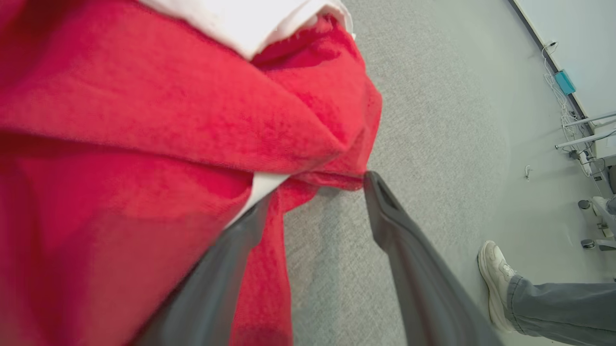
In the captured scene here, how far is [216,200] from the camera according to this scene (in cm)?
6.9

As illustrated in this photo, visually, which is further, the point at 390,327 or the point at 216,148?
the point at 390,327

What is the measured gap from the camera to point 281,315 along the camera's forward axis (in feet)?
0.30

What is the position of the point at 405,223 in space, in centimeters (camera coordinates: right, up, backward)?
(3.1, -1.9, -7.5)

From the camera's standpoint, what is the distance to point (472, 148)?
9.59 inches

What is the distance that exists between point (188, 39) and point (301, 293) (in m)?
0.10

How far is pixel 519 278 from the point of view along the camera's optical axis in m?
0.66

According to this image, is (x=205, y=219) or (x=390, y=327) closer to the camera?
(x=205, y=219)

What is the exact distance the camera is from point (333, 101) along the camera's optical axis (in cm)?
8.7

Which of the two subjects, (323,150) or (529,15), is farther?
(529,15)

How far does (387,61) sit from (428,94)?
0.05 metres

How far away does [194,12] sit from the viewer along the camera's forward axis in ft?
0.20

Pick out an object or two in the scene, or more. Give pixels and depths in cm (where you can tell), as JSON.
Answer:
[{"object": "grey-blue trouser leg", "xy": [563, 307]}, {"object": "red garment", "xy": [144, 120], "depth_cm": 5.7}]

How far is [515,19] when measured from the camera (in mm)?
2504

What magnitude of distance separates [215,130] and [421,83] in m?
0.21

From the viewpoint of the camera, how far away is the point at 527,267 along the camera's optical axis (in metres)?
0.94

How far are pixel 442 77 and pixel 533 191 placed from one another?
146.0cm

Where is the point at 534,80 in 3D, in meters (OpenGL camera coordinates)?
(2.060, 0.770, -2.047)
